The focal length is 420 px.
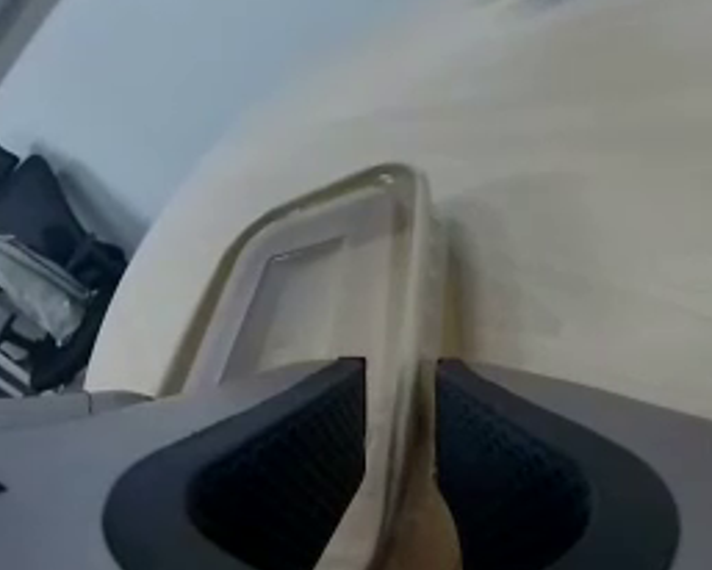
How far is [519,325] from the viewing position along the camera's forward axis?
0.144 meters

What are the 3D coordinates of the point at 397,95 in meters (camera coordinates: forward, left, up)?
(0.333, -0.034, 0.162)

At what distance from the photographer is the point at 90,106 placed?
4.390 ft

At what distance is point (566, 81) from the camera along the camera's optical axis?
198mm

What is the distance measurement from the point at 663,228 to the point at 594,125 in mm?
73

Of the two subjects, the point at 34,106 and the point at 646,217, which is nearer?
the point at 646,217

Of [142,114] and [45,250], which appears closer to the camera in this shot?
[142,114]

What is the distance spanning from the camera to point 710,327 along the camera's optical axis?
9.8 centimetres

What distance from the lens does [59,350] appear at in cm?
143.7

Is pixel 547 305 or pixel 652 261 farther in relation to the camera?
pixel 547 305

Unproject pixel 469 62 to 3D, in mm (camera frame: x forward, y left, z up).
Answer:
(289, -89, 174)

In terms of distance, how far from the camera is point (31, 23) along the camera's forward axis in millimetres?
1098

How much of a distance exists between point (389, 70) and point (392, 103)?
0.088m

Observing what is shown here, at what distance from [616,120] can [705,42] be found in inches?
2.79

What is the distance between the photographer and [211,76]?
1.177 m

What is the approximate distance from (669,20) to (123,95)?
157.8cm

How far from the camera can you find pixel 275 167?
1.201ft
